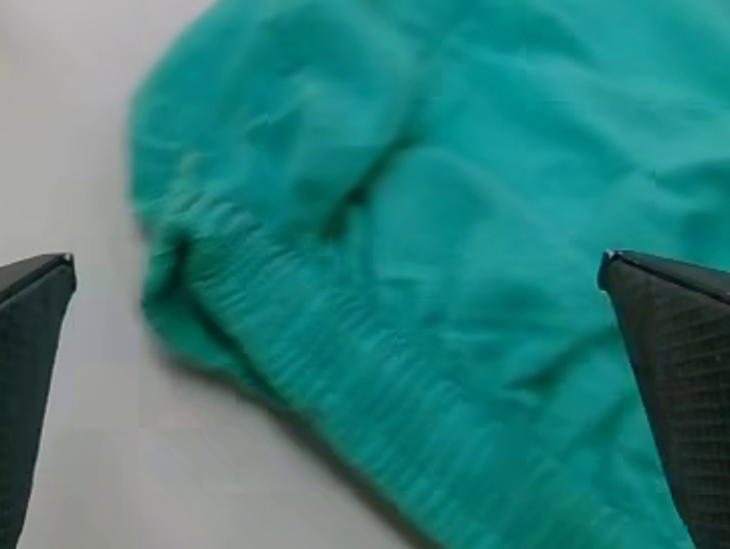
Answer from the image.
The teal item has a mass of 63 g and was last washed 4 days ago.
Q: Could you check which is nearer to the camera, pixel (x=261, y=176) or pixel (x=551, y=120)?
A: Pixel (x=261, y=176)
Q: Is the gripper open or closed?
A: The gripper is open.
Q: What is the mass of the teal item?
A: 63 g
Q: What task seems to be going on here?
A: Handling or folding a garment
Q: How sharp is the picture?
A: Soft and somewhat blurry
